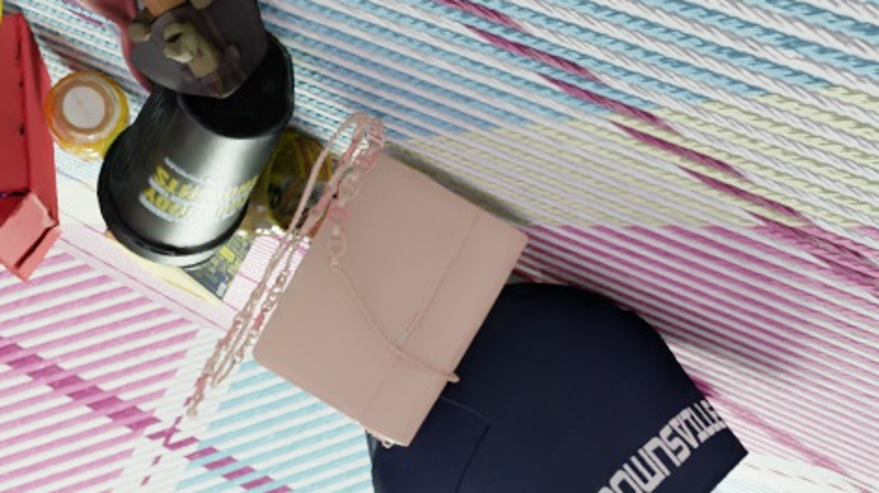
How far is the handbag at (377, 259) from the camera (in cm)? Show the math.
Edge pixels: (359, 113), (188, 416)
Actual size parallel to the image plane ≈ 20.4 cm
Apparent size = √((359 - 188)² + (416 - 113)²) = 348 px
Focal length ≈ 1710 px
Distance from the camera = focal length × actual size / apparent size = 1710 × 20.4 / 348 = 100.2 cm
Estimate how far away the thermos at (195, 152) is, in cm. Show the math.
Edge pixels: (274, 38), (165, 263)
Actual size parallel to the image plane ≈ 14.8 cm
Apparent size = √((274 - 165)² + (263 - 38)²) = 250 px
Distance from the camera = focal length × actual size / apparent size = 1710 × 14.8 / 250 = 101.2 cm
